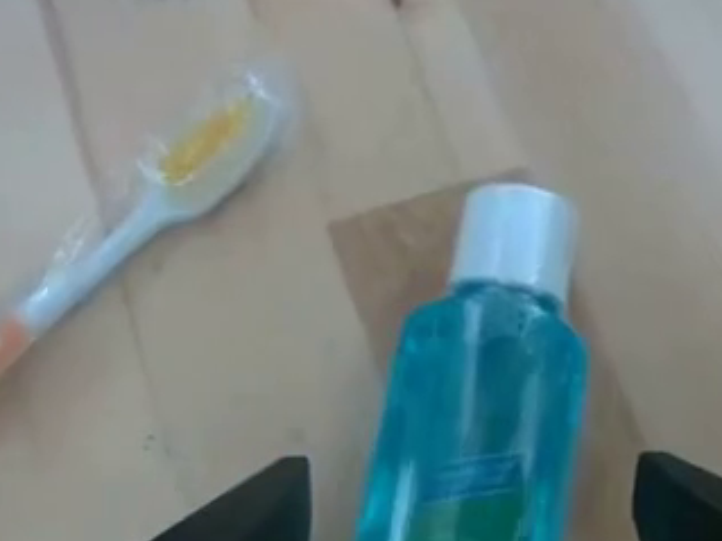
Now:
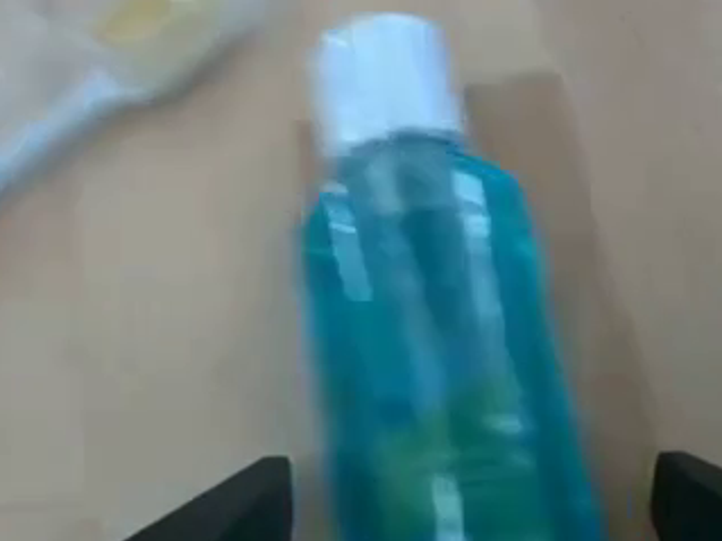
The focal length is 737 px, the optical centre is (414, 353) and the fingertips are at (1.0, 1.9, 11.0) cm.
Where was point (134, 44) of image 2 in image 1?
[188, 173]
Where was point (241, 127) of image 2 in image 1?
[279, 234]
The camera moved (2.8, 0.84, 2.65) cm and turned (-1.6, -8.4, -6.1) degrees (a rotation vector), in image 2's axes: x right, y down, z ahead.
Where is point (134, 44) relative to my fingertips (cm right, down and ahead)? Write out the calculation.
Same point in image 1: (188, 173)
Lens distortion: small
Corrected for the turn = (188, 173) rotated by (1.6, 8.4, 6.1) degrees = (321, 140)
Disparity in x = 321 - 134 = 187 px
Pixels from centre = 321 - 414 = -93 px
Depth = (focal length · move right - pixels from centre · move ahead) / disparity = (737 · 2.8 - (-93) · 2.65) / 187 = (2063.6 - (-246.45)) / 187 = 2310.05 / 187 = 12.4 cm
Right of the camera = (x - centre x) · depth / focal length = (134 - 414) · 12.4 / 737 = -4.7 cm
Down from the camera = (y - centre y) · depth / focal length = (44 - 353) · 12.4 / 737 = -5.2 cm
Offset = (right, down, depth) - fingertips = (-4.7, -5.2, 12.4) - (1.0, 1.9, 11.0) = (-5.7, -7.1, 1.4) cm
Is that point where the fingertips would close? no
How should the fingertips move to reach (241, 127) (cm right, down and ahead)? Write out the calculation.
Same point in image 1: (279, 234)
Lens distortion: small
Corrected for the turn = (279, 234) rotated by (1.6, 8.4, 6.1) degrees = (402, 207)
Disparity in x = 402 - 241 = 161 px
Pixels from centre = 402 - 414 = -12 px
Depth = (focal length · move right - pixels from centre · move ahead) / disparity = (737 · 2.8 - (-12) · 2.65) / 161 = (2063.6 - (-31.8)) / 161 = 2095.4 / 161 = 13.0 cm
Right of the camera = (x - centre x) · depth / focal length = (241 - 414) · 13.0 / 737 = -3.1 cm
Down from the camera = (y - centre y) · depth / focal length = (127 - 353) · 13.0 / 737 = -4.0 cm
Offset = (right, down, depth) - fingertips = (-3.1, -4.0, 13.0) - (1.0, 1.9, 11.0) = (-4.1, -5.9, 2.0) cm
Is that point where the fingertips would close? no
